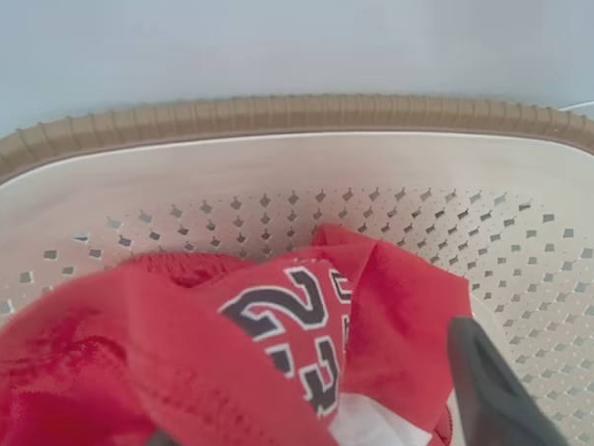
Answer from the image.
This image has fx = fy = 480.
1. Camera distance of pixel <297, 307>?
5.3 inches
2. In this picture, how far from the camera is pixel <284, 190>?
9.9 inches
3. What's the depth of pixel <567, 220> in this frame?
9.3 inches
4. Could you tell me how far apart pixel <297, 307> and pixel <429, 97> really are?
5.1 inches
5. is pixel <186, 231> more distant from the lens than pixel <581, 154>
Yes
